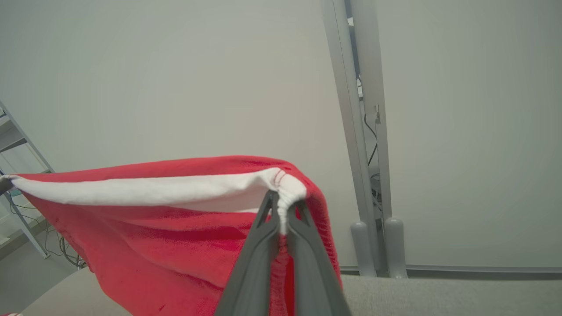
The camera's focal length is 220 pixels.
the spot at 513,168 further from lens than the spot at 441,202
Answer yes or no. No.
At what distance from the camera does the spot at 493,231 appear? 38.3 cm.
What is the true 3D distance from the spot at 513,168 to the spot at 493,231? 13.4 cm.
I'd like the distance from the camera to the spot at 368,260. 53.1 cm.
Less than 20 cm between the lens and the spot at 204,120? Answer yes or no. No.
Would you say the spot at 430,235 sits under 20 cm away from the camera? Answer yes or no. No.
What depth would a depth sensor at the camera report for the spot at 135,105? 45.9 cm.
